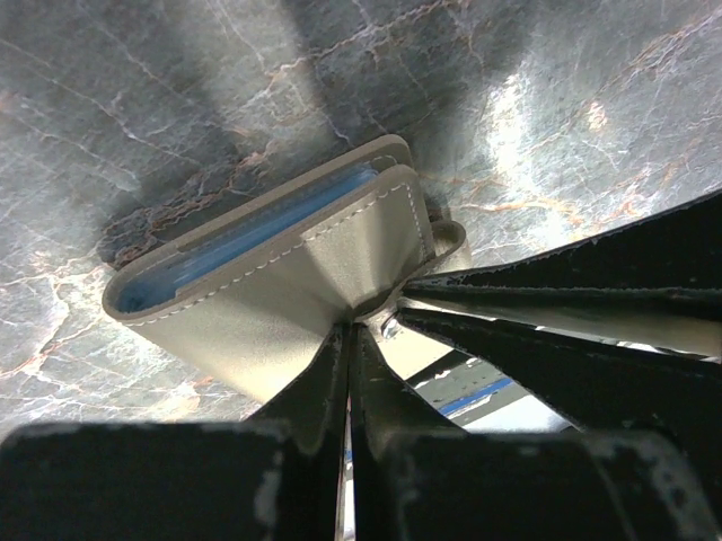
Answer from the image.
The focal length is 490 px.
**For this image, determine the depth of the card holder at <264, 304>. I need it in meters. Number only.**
0.120

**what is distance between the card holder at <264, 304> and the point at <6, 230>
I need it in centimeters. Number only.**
5.5

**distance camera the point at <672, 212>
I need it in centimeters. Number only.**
7.8

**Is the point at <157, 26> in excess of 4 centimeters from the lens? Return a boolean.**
True

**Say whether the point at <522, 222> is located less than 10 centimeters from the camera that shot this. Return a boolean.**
False

